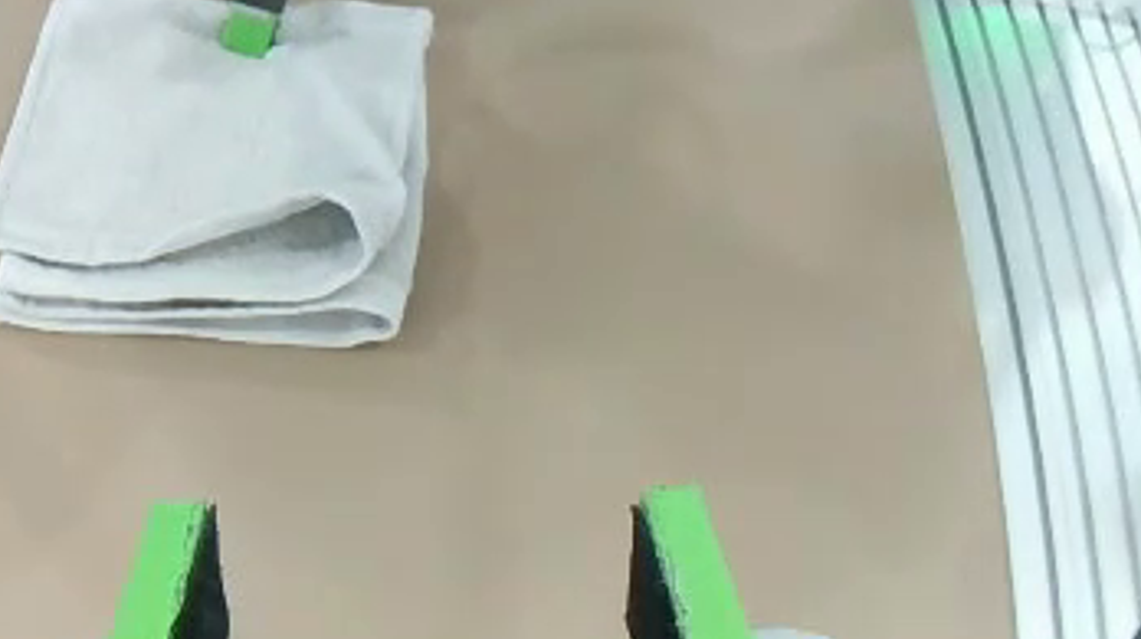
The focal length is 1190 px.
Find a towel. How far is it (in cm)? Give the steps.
Pixel: (191, 185)
Edge pixels: (1, 158), (423, 176)
Size in pixels = √((423 - 1)² + (176 - 158)²) = 422 px
Actual size ≈ 19.3 cm
Depth = focal length × actual size / size in pixels = 1190 × 19.3 / 422 = 54.4 cm
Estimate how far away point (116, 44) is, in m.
0.557
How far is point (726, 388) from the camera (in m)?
0.476
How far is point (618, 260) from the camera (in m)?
0.506
